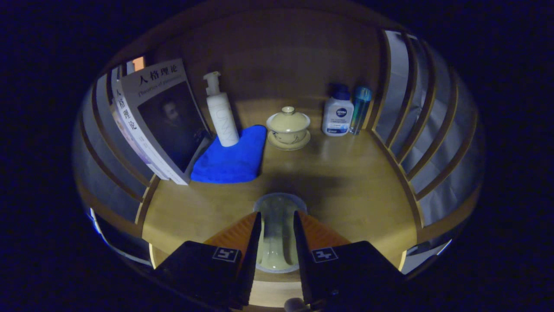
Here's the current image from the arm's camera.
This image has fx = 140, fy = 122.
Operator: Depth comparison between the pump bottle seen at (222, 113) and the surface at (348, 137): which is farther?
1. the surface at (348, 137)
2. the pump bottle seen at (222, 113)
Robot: 1
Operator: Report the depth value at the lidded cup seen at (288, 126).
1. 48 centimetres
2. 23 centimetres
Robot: 2
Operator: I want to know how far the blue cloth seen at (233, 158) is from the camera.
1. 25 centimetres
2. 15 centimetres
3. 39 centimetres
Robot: 1
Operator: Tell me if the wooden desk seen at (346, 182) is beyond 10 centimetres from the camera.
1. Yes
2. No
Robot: 1
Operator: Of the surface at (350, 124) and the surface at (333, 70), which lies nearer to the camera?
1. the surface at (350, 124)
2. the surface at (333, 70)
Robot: 2
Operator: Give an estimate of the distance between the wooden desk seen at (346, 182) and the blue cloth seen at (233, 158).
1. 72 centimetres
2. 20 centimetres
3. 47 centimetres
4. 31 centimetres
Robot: 2
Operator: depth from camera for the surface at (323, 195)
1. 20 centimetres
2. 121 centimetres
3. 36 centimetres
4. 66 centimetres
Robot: 1
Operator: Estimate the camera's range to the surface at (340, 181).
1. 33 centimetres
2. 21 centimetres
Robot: 2
